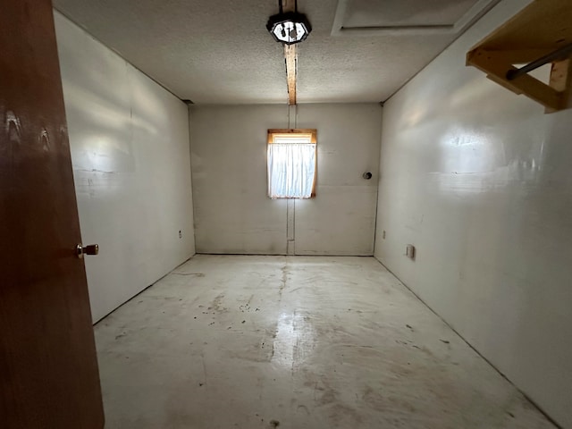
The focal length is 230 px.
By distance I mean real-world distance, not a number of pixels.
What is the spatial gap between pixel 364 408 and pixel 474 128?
1.89m

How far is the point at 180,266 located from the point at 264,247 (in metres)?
1.26

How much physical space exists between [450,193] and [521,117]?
26.9 inches

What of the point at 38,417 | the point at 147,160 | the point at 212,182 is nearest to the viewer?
the point at 38,417

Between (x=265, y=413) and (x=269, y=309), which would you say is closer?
(x=265, y=413)

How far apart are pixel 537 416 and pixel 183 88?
13.0ft

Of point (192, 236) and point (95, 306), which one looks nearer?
point (95, 306)

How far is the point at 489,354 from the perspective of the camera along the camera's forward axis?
1489mm

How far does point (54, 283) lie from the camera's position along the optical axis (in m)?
0.78

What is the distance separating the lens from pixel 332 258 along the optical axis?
3.61 m

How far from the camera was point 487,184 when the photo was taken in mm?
1509

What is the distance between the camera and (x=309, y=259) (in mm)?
3568

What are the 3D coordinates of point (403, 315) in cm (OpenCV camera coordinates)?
(103, 89, 203)

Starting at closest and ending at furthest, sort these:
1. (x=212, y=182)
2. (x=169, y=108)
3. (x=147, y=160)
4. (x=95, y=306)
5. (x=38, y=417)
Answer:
(x=38, y=417)
(x=95, y=306)
(x=147, y=160)
(x=169, y=108)
(x=212, y=182)

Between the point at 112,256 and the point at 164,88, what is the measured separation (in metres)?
2.10

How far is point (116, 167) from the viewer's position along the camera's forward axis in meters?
2.09

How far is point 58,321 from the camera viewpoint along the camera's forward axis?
2.59 ft

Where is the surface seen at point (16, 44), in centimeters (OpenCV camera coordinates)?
(-77, -48, 66)

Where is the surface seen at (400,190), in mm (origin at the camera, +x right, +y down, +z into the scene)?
(1385, -286, 2795)

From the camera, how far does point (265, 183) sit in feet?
11.9

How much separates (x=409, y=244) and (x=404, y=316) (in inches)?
33.2

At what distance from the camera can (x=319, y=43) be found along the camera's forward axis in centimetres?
187

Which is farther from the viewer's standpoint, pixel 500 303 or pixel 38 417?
pixel 500 303
